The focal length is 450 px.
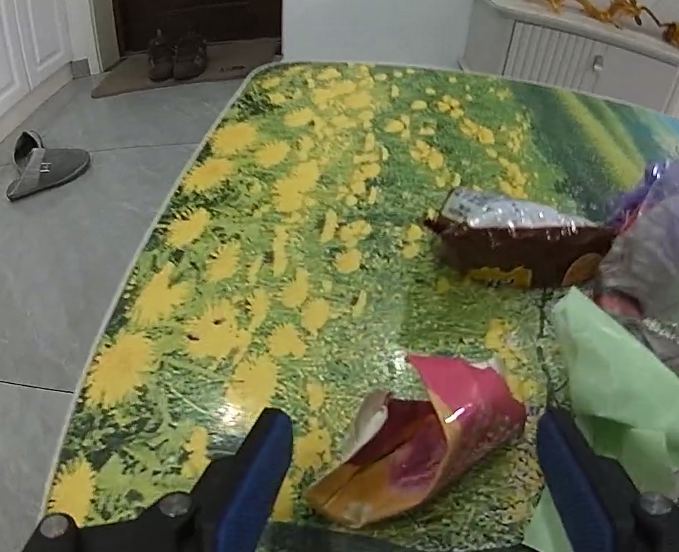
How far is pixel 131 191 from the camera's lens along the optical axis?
106.7 centimetres

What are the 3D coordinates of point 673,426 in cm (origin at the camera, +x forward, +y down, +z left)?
(10.0, 4.5, -9.7)

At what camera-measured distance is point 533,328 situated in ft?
0.570

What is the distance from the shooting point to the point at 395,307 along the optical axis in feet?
0.602

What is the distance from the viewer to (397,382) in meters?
0.158

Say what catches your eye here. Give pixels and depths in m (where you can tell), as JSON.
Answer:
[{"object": "brown snack bag", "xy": [517, 243], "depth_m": 0.169}, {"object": "glossy table", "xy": [145, 316], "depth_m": 0.182}, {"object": "greyish see-through bag", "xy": [664, 257]}, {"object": "pale green bag", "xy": [634, 396], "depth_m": 0.107}]

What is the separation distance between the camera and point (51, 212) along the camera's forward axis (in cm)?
102.9

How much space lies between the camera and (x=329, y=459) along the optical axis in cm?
13.8

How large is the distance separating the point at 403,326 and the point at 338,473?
0.075 meters

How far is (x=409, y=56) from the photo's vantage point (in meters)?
1.373

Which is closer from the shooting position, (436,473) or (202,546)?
(202,546)

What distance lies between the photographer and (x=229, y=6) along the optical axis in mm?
1777

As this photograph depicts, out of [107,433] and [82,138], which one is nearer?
[107,433]

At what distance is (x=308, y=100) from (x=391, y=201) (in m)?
0.141

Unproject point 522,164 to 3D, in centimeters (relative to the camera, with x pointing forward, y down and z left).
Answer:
(26.5, -7.3, -11.5)

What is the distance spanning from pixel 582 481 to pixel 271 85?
0.355 meters

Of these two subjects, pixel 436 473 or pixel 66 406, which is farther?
pixel 66 406

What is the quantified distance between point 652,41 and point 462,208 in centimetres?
143.2
